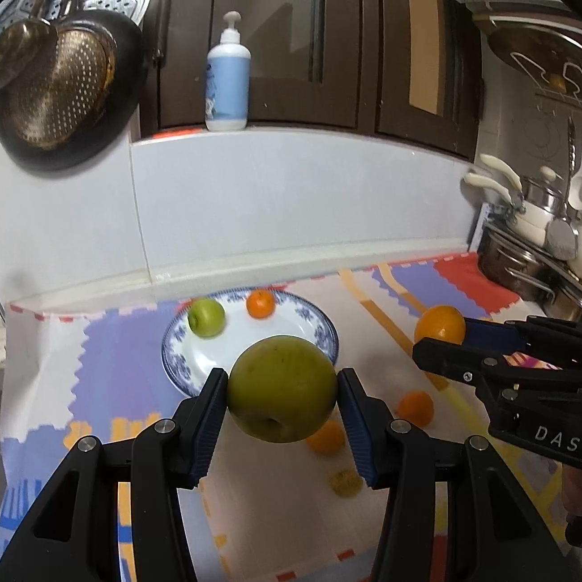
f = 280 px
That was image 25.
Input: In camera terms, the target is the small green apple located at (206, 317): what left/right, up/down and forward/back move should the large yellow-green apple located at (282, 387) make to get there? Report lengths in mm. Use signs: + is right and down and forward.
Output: -92, -15, 227
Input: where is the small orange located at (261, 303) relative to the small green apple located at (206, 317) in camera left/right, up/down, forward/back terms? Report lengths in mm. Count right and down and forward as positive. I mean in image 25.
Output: 63, -16, 43
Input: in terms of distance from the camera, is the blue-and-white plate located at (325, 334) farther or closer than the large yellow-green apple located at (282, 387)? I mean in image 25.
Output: farther
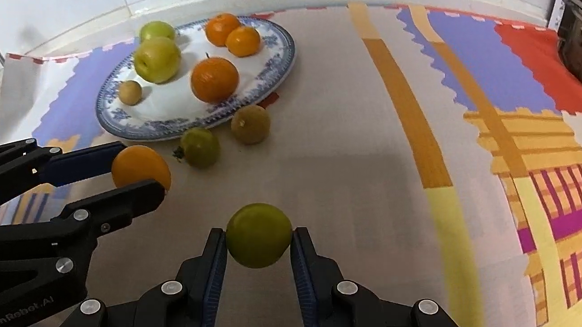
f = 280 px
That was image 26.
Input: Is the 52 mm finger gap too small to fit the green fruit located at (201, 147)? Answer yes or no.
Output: No
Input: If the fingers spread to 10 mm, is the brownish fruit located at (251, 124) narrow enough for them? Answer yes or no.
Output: No
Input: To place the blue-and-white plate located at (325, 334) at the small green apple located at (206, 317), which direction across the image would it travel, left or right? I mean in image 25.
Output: left
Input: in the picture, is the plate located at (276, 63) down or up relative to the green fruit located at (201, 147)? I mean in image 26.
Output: up
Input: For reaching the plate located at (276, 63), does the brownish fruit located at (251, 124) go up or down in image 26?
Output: up
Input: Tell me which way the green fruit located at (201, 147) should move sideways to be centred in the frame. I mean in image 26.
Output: right
